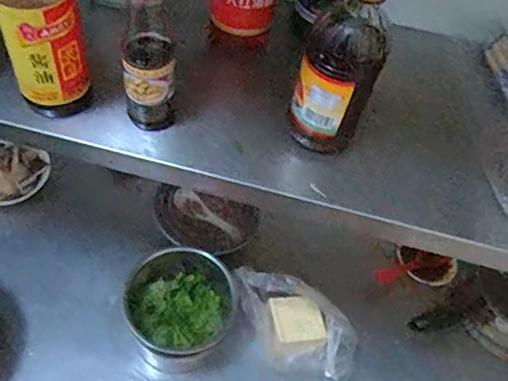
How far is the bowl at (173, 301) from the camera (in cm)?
76.2
